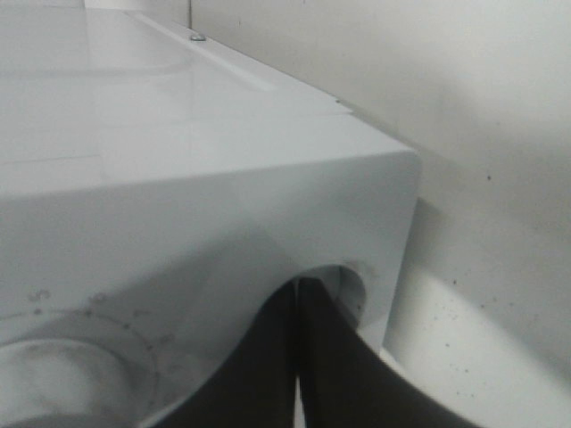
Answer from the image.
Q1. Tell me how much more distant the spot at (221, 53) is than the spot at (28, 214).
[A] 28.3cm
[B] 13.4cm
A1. B

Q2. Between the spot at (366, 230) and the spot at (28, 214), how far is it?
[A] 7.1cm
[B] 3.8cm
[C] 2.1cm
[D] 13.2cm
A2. A

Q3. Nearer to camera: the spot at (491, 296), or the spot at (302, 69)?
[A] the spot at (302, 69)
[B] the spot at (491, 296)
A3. B

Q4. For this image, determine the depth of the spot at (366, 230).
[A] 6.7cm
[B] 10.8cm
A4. B

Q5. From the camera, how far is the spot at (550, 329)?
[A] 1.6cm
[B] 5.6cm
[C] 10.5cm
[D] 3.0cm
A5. C

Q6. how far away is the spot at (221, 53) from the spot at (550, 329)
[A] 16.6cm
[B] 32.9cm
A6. A

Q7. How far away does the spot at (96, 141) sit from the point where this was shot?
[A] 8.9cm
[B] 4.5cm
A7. A

